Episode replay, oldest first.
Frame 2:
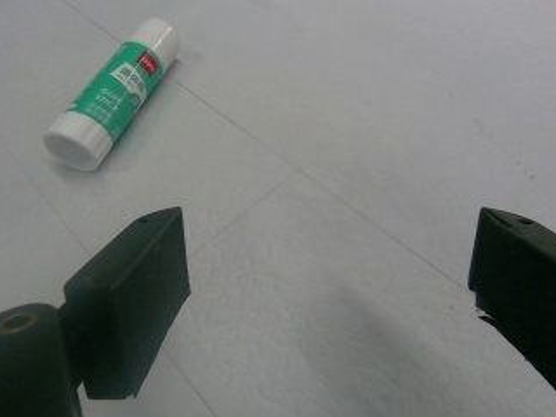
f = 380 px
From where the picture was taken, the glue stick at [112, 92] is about 18 cm away.
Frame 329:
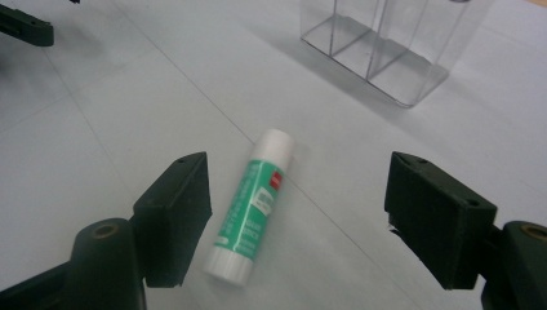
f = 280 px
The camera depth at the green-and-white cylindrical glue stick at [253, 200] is 16 cm.
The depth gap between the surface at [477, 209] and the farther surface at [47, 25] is 15 cm.
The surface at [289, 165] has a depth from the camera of 20 cm.
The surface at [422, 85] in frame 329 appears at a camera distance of 20 cm.
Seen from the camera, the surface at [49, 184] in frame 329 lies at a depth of 21 cm.
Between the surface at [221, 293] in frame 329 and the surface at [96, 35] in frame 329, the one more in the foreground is the surface at [221, 293] in frame 329.
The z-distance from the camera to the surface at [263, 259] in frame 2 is 16 cm.
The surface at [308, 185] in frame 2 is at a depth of 18 cm.
